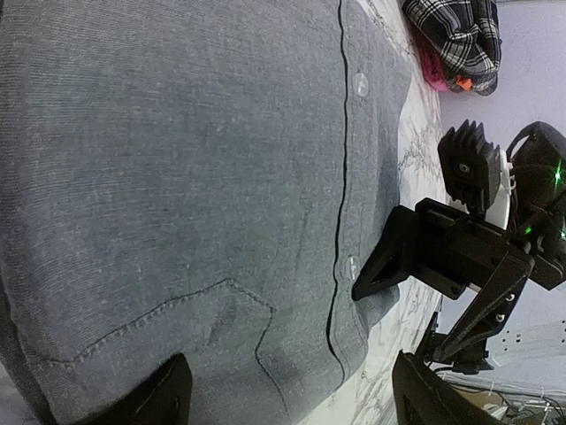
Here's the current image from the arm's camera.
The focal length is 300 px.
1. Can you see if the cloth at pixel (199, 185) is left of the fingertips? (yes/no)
Yes.
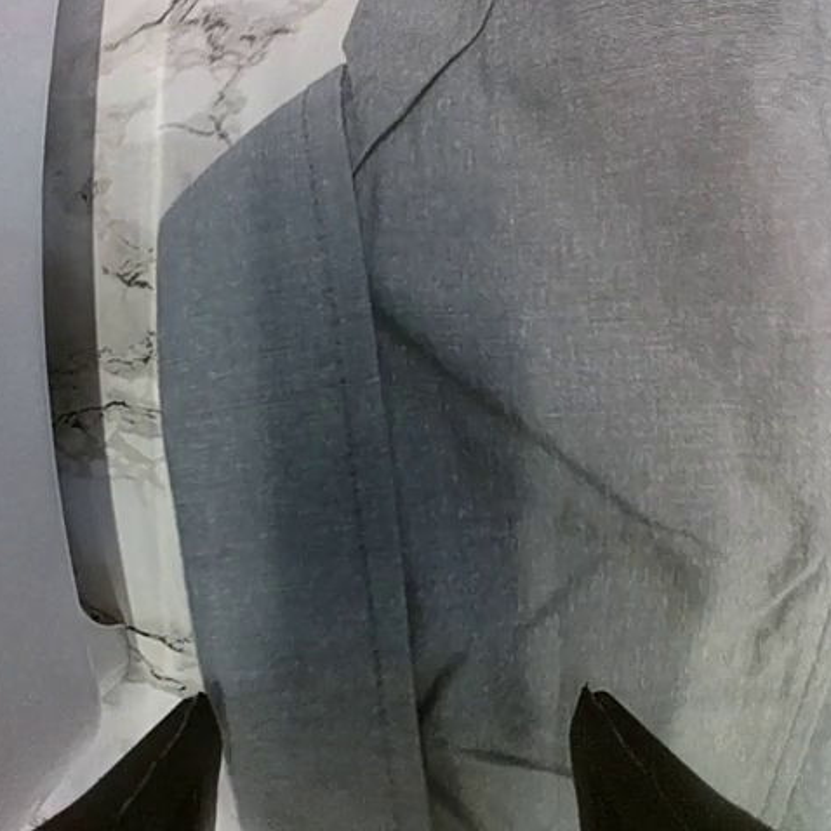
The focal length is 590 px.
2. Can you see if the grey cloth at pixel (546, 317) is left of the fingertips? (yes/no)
No.
